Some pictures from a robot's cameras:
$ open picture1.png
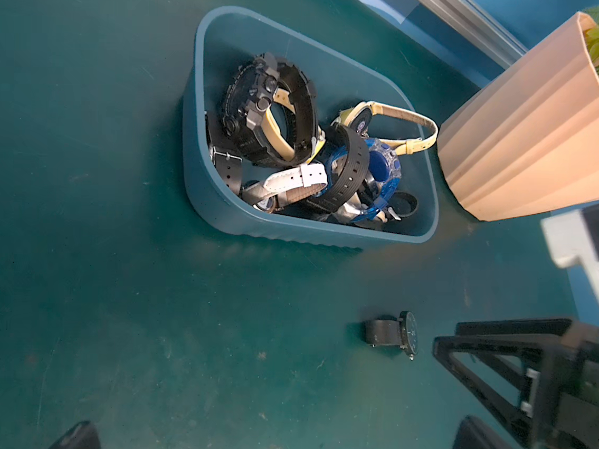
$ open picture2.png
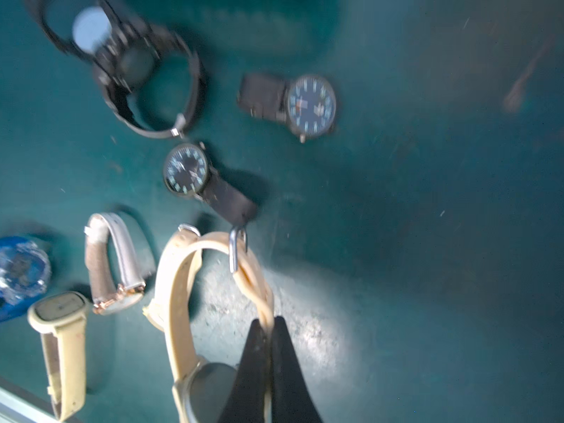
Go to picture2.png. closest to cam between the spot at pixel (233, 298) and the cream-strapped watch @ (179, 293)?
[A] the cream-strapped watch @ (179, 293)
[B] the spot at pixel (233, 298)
A
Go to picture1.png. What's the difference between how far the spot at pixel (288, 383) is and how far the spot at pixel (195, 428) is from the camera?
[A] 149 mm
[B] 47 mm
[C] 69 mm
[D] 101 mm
B
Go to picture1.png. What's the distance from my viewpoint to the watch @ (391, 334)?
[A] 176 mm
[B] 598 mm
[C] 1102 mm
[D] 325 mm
D
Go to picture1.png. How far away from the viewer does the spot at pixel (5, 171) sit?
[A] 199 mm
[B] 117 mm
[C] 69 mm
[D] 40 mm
A
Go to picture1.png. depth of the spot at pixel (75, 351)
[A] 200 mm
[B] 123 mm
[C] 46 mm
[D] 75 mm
A
